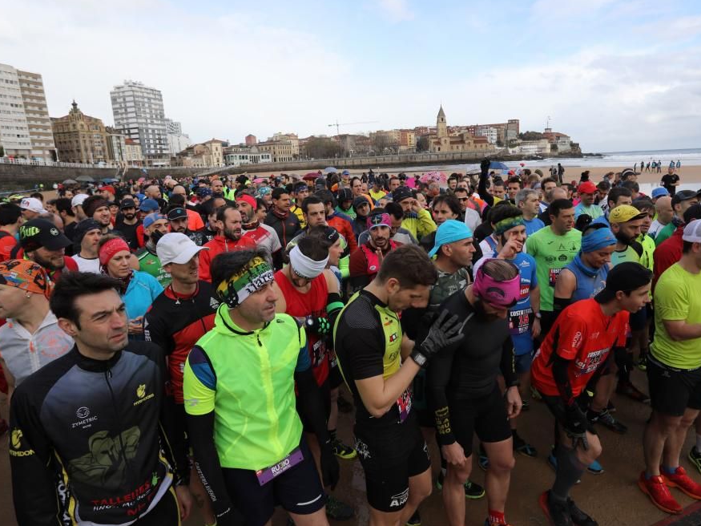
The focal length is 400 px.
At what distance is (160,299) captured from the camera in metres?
3.09

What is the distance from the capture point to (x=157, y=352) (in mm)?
2431

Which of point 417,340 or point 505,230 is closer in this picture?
point 417,340

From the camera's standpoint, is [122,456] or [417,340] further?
[417,340]

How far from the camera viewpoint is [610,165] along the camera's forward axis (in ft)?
195

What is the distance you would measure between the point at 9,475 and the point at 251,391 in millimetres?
3754

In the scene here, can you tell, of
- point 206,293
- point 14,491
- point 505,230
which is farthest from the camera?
point 505,230

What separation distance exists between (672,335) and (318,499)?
3043mm

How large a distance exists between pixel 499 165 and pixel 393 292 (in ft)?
47.7

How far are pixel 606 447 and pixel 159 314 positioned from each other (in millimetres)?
4359

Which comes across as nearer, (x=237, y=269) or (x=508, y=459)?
(x=237, y=269)

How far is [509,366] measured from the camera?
313cm

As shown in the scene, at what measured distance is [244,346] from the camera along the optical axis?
7.63 ft

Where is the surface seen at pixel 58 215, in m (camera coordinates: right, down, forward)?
(-6.20, -1.01, 8.79)

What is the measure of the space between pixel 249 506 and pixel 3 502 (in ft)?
9.96

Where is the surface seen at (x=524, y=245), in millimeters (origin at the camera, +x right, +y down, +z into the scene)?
(1948, -193, 4413)

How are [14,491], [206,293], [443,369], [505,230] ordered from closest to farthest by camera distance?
1. [14,491]
2. [443,369]
3. [206,293]
4. [505,230]

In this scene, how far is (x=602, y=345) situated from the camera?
3.13 metres

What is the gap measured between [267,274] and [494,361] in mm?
1723

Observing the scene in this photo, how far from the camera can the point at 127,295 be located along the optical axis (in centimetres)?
360

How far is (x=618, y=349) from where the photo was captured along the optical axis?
3493mm

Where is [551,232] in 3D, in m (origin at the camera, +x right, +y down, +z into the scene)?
(2.38, -0.36, 4.66)

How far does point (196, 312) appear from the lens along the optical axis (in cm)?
308
